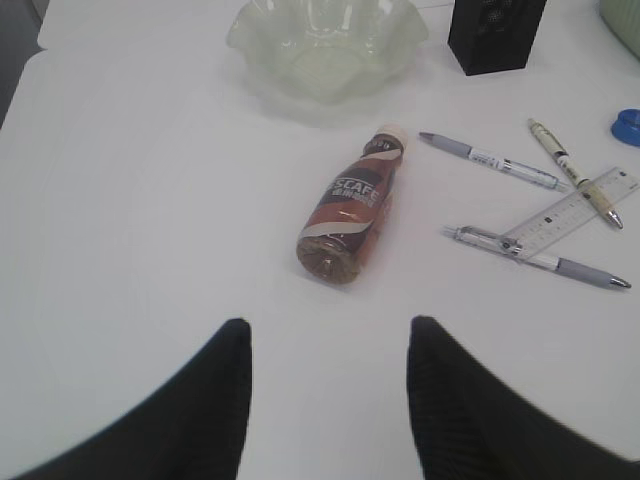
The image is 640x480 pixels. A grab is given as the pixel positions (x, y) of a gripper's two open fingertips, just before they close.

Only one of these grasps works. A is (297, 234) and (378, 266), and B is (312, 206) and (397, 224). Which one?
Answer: B

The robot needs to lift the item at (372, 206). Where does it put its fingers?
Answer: [[327, 183], [404, 206]]

